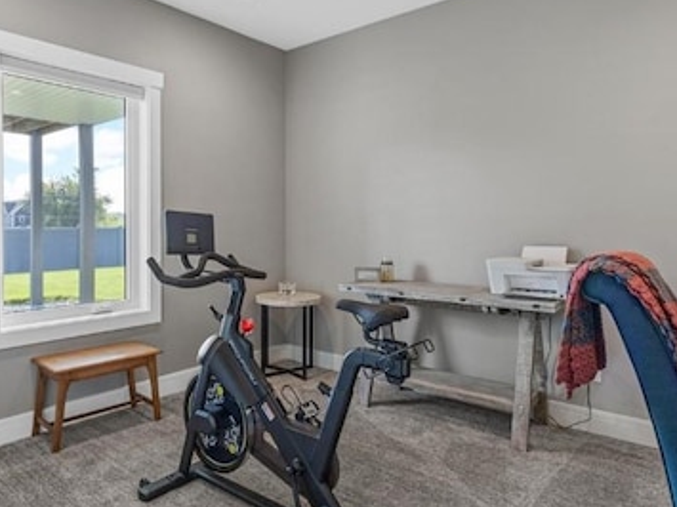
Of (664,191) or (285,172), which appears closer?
(664,191)

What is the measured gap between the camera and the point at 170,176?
12.1ft

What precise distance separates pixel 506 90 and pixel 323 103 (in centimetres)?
159

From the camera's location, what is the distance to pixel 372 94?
4063 millimetres

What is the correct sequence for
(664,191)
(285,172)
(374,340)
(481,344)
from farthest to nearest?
(285,172)
(481,344)
(664,191)
(374,340)

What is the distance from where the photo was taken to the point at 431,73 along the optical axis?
3.75 m

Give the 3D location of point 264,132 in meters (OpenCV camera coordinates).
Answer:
(-0.67, -1.08, 4.43)

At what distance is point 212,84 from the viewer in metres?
3.96

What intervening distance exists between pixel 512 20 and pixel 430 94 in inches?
28.2

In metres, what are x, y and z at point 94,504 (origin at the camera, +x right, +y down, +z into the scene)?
(-1.08, 1.10, 2.25)

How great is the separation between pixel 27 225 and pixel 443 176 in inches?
110

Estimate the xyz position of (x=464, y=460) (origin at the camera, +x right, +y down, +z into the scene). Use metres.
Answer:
(0.65, 1.07, 2.76)

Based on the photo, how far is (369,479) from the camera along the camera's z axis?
2526 millimetres

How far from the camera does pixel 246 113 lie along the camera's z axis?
426 centimetres

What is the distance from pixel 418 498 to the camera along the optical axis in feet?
7.75

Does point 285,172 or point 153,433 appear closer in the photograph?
point 153,433

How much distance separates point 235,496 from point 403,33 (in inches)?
131

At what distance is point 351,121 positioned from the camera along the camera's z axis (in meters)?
4.20

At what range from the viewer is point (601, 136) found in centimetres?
309

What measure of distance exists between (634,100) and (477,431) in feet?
7.00

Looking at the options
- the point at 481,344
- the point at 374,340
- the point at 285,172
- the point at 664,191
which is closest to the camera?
the point at 374,340

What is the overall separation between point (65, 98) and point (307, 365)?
277cm

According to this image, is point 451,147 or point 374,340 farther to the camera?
point 451,147
